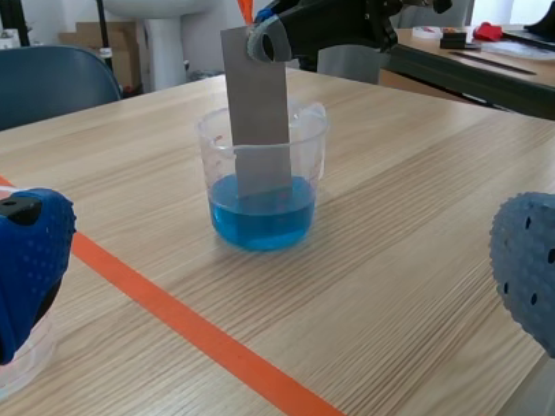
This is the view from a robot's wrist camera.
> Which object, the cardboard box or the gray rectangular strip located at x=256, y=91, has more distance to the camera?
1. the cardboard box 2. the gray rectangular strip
1
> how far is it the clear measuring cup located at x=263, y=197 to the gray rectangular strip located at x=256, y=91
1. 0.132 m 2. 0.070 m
2
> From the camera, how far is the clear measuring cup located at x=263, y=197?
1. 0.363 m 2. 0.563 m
1
